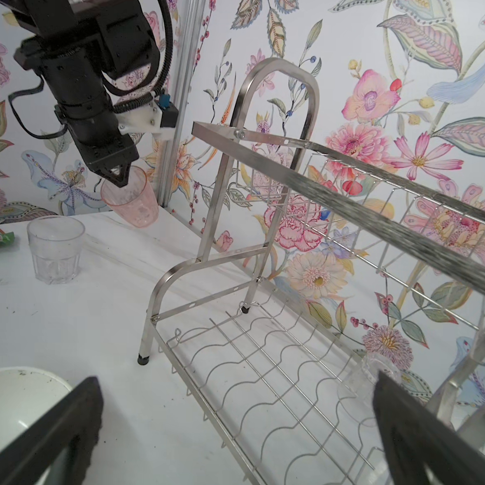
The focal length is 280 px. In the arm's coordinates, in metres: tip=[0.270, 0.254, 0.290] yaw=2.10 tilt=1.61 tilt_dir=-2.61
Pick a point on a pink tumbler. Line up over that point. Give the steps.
Pink tumbler: pixel (133, 200)
Spot straight below the gripper: below the picture
Error right in the picture ≈ -0.133 m
Error up in the picture ≈ 0.355 m
Picture right, in the arm's axes = (cos(yaw), sin(yaw)) = (cos(2.10), sin(2.10)) = (-0.505, 0.863)
Picture up, in the arm's axes = (-sin(yaw), cos(yaw)) = (-0.863, -0.505)
Move = error right × picture right + error up × picture up = -0.133 × (-0.505, 0.863) + 0.355 × (-0.863, -0.505) = (-0.239, -0.294) m
New position = tip + move = (0.270, 0.254) + (-0.239, -0.294) = (0.031, -0.040) m
Distance to move = √((-0.239)² + (-0.294)²) = 0.379 m
Already lined up (within 0.02 m)? 0.379 ≥ 0.02, so no
